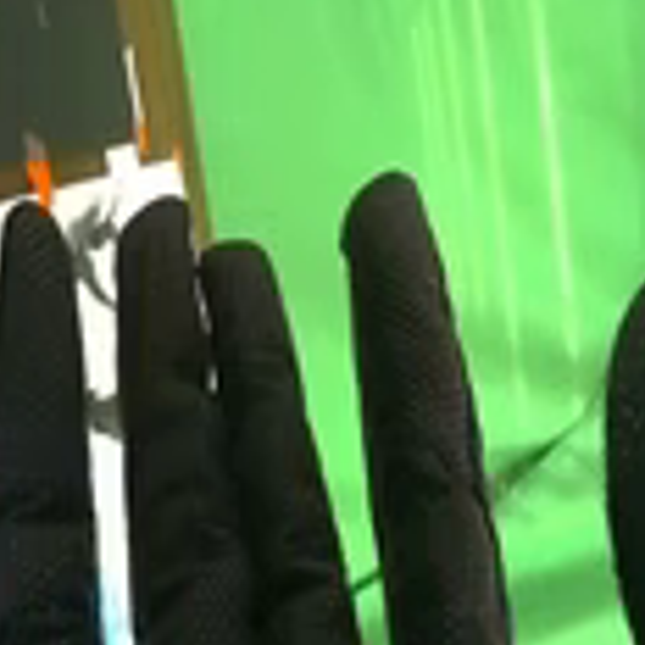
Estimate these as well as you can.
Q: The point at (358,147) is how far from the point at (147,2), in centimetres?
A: 87.7
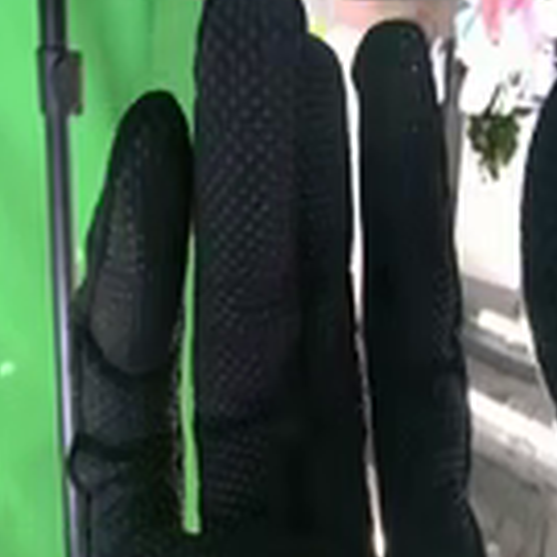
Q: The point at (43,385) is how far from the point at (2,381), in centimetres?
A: 9.0
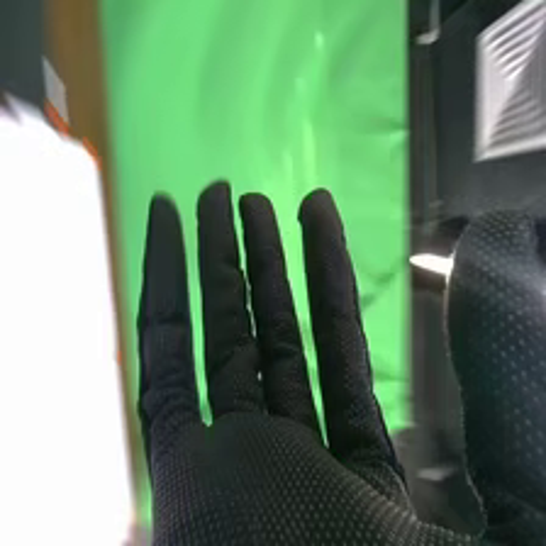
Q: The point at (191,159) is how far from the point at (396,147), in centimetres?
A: 92.3
